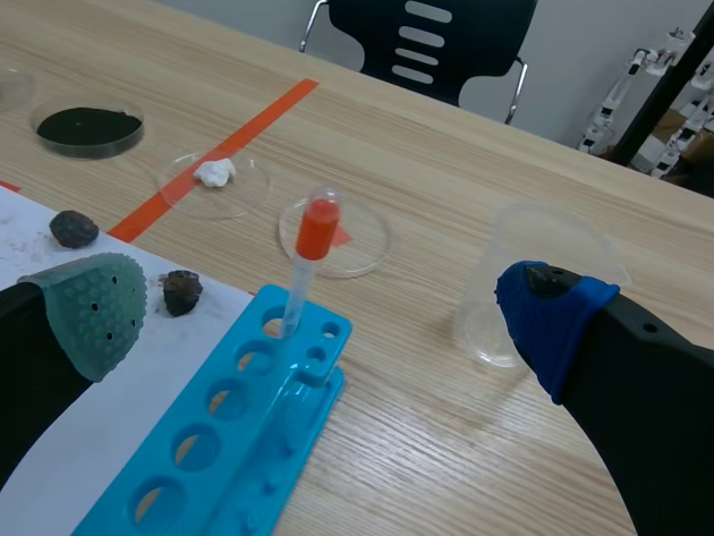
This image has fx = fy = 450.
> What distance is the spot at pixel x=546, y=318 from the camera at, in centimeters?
9.4cm.
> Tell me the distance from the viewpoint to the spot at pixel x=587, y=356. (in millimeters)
84mm.
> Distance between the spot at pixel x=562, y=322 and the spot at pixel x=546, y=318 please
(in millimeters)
5mm.
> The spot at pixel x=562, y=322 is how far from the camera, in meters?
0.090m.
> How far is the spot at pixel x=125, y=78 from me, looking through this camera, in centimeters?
46.9cm.
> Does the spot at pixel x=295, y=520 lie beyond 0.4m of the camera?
No.
